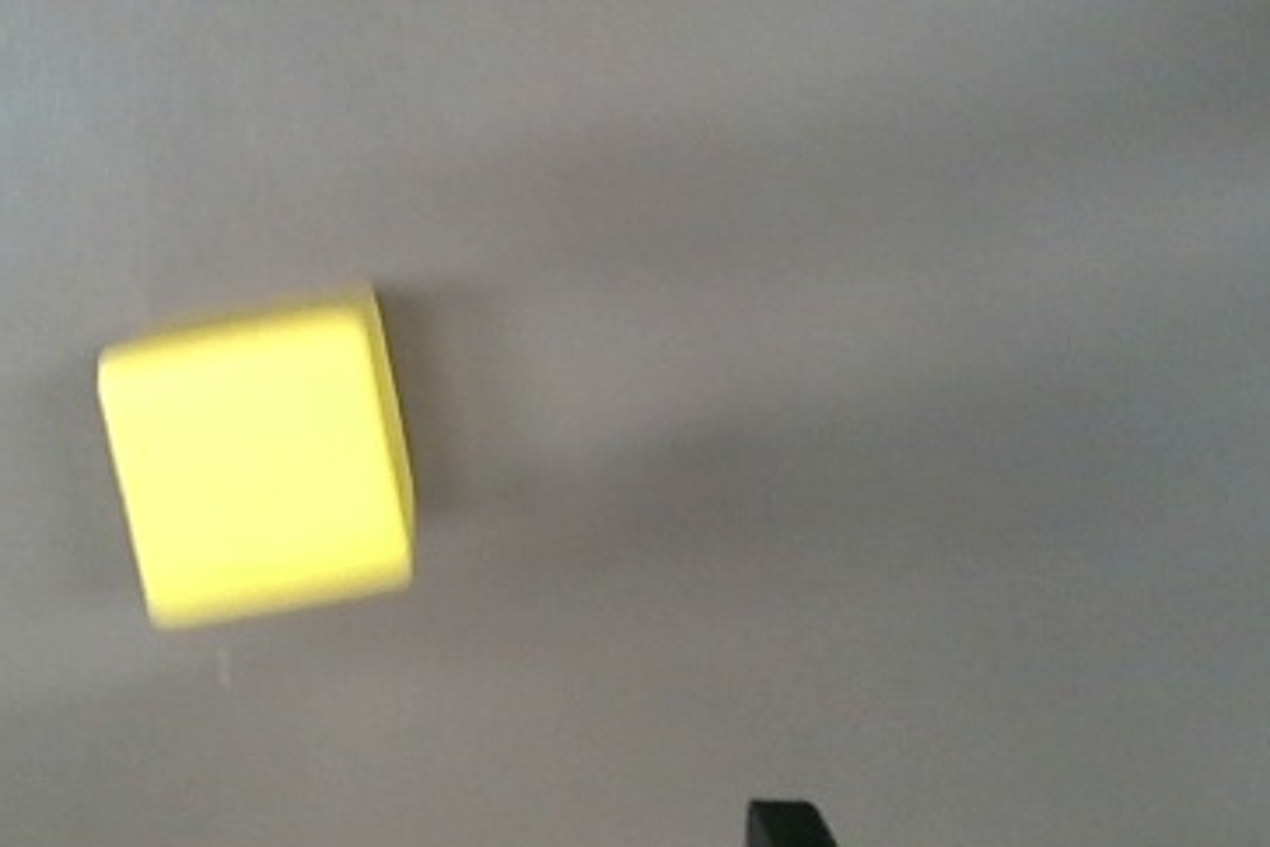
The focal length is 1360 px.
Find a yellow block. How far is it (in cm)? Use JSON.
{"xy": [253, 460], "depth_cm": 24.3}
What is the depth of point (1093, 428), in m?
0.295
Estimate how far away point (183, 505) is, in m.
0.244
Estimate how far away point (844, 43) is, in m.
0.282
